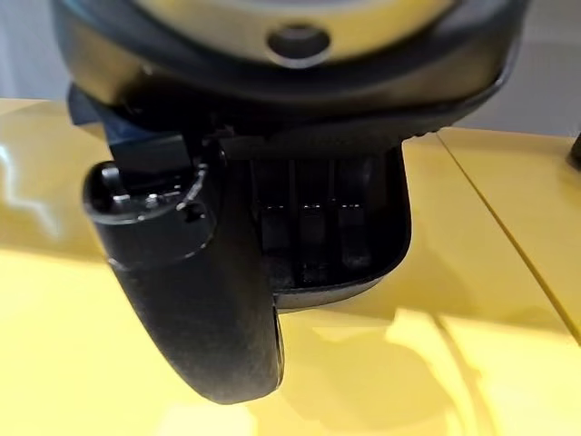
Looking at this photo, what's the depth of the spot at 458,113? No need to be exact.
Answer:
6 centimeters
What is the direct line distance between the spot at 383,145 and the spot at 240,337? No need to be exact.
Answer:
6 centimeters
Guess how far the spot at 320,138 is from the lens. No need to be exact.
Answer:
6 centimeters
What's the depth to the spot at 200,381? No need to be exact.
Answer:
7 centimeters
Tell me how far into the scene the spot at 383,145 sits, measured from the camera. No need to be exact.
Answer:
7 centimeters
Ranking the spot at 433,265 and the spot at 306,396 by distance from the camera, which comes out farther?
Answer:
The spot at 433,265
